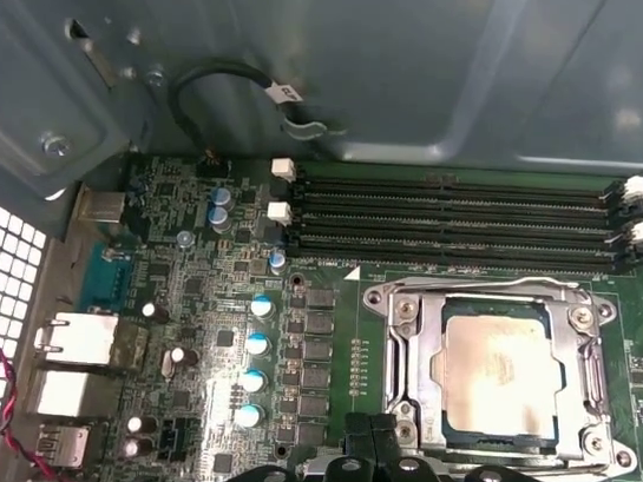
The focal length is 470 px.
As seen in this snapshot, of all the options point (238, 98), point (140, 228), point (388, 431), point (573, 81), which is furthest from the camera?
point (140, 228)

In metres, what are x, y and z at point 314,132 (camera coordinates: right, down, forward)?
(-0.003, -0.045, 0.197)

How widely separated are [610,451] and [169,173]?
8.31 inches

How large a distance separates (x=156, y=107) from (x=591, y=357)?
0.191 metres

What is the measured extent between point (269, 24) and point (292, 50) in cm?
1.2

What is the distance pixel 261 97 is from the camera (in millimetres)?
179

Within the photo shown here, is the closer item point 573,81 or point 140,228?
point 573,81

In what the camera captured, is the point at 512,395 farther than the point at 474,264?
No

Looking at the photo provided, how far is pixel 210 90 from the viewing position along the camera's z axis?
0.176 metres

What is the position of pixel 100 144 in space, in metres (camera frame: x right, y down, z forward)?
(-0.072, -0.032, 0.156)

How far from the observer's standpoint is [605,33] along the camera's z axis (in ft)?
0.449

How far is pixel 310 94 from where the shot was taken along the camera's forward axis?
17.9cm

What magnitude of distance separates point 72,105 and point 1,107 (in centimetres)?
1.8

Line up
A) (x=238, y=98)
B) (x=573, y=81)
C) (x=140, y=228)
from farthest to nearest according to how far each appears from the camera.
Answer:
(x=140, y=228)
(x=238, y=98)
(x=573, y=81)

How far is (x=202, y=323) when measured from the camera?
0.190 metres

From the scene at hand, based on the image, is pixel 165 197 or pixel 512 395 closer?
pixel 512 395

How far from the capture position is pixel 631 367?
0.176 m

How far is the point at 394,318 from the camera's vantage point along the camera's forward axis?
0.599 feet

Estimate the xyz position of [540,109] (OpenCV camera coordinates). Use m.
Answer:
(0.082, -0.049, 0.172)

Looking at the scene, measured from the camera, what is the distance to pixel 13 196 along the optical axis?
0.487 feet

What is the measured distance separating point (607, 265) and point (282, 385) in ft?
0.462

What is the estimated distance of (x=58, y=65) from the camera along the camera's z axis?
0.426ft

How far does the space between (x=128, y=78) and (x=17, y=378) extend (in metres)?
0.104
